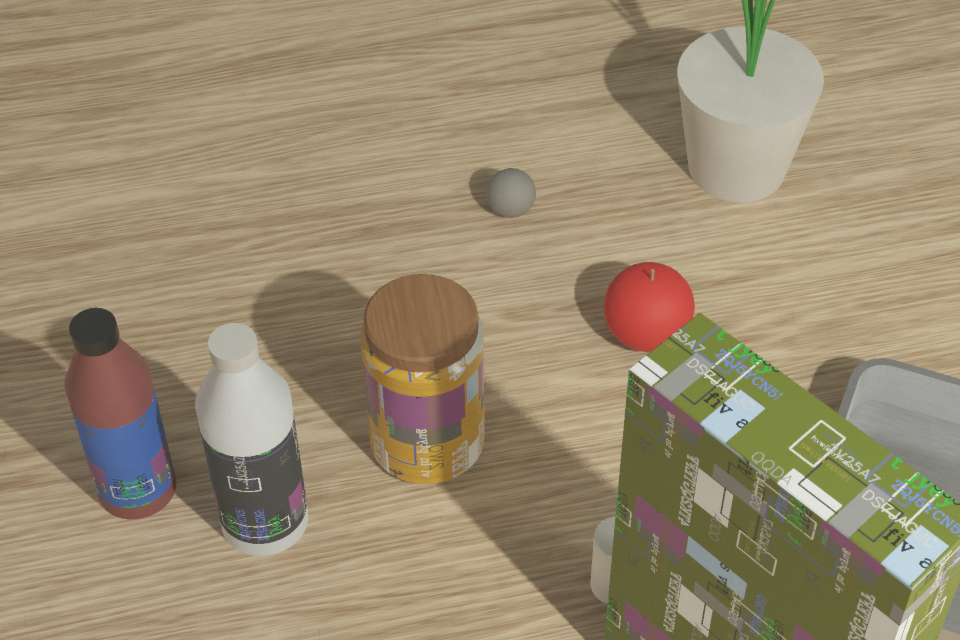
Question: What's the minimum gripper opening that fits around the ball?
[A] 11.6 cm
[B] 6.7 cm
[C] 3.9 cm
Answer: C

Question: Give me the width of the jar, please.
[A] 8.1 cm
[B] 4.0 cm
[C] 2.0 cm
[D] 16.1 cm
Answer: A

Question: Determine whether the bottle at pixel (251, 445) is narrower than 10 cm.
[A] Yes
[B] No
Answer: A

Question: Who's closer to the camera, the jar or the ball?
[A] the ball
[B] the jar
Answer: B

